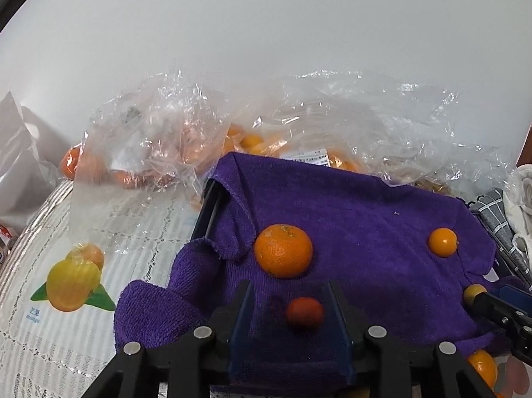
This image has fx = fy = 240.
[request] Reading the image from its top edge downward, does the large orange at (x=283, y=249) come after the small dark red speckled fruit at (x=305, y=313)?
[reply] no
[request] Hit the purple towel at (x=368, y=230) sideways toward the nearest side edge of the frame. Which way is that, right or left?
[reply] right
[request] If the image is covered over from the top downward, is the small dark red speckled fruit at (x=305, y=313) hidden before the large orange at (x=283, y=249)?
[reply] no
